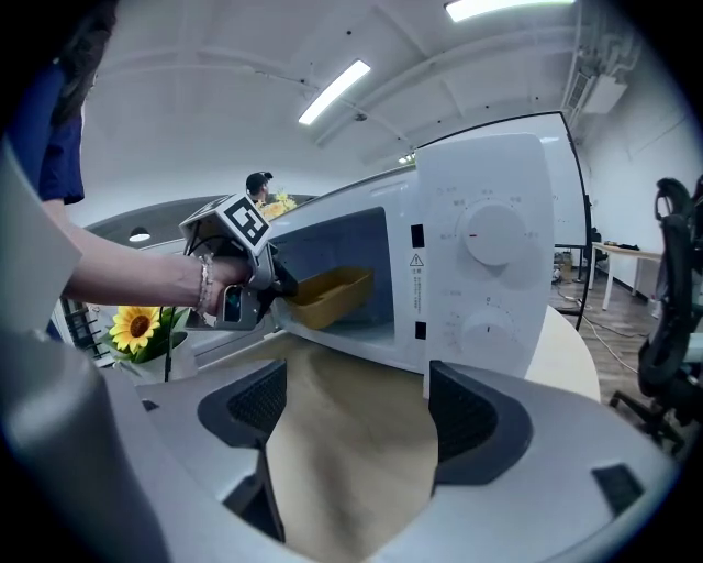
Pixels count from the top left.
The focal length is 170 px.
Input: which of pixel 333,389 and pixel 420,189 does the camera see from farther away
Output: Pixel 333,389.
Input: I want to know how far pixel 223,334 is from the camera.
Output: 27.7 cm.
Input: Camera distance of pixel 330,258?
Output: 51.8 cm.
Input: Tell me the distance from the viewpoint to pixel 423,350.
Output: 17.7 cm.
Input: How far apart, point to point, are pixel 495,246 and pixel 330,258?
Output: 46.7 cm.
